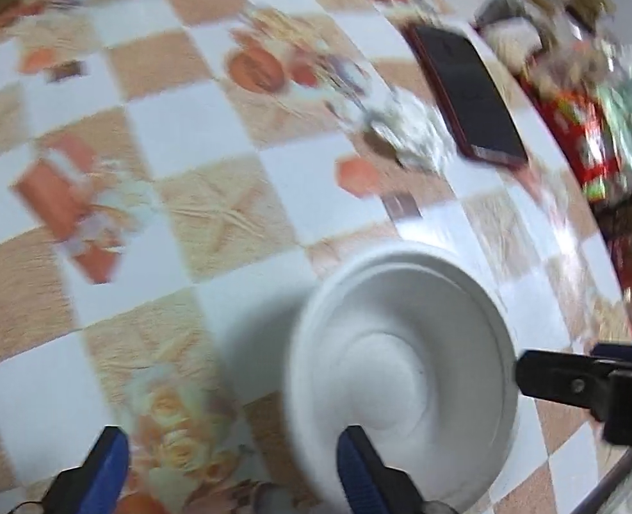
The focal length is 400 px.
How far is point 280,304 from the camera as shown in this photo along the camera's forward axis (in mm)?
193

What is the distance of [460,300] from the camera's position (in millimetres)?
185

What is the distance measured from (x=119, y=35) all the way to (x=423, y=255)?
24.7 centimetres

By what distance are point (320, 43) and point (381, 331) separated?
215 mm

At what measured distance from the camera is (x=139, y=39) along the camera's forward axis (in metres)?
0.23

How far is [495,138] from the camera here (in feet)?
0.91

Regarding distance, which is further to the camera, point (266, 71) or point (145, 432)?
point (266, 71)

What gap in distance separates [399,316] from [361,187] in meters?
0.08

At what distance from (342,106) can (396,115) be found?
0.04 m

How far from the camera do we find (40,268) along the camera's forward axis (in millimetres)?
162

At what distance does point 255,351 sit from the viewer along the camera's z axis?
181mm

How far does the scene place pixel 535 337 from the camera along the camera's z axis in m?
0.24

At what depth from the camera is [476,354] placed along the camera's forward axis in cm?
18.8

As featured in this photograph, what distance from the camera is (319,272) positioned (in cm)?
20.4

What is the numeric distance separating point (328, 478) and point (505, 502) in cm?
15.5

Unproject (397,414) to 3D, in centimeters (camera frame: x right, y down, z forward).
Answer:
(4.4, 7.6, 18.4)

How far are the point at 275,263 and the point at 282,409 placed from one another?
72 millimetres

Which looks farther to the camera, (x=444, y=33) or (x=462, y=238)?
(x=444, y=33)

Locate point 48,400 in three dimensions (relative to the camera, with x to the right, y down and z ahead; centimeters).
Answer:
(-12.3, 6.3, 14.3)

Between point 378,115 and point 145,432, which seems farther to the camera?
point 378,115

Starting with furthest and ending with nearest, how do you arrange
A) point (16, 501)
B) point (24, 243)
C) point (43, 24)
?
point (43, 24)
point (24, 243)
point (16, 501)

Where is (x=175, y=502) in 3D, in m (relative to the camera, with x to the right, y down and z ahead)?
(-0.061, 0.112, 0.146)

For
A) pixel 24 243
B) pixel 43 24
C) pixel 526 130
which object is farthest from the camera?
pixel 526 130
